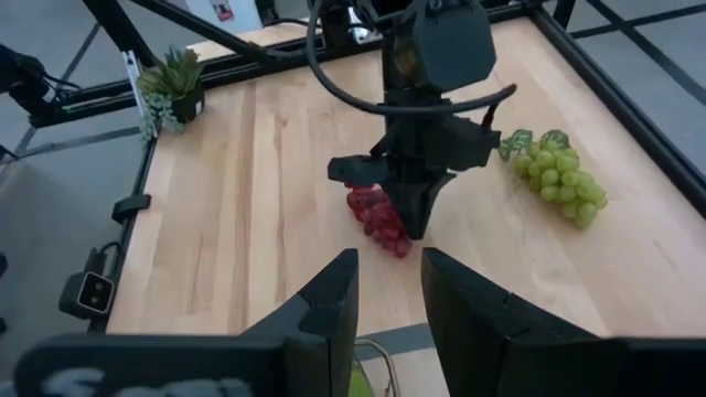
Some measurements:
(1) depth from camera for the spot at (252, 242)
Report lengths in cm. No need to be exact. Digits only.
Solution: 48
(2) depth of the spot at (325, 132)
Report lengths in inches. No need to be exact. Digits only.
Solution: 23
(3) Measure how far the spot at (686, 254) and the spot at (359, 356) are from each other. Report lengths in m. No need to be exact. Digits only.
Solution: 0.37
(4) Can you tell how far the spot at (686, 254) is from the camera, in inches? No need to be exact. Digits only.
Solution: 15
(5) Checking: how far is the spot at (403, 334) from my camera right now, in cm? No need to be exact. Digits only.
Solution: 38
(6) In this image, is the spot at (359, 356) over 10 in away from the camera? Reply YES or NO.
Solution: YES
